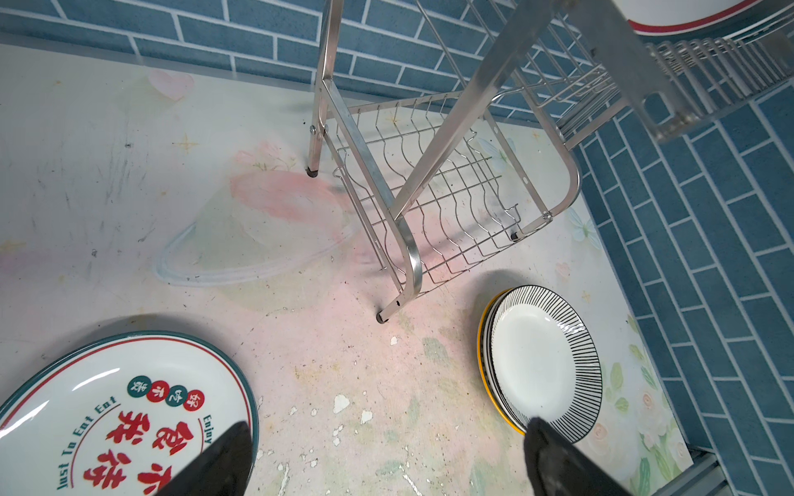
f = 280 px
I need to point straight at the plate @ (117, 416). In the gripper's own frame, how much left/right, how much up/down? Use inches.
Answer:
left by 9.8, down by 5.6
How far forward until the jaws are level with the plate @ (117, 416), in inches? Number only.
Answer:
4.2
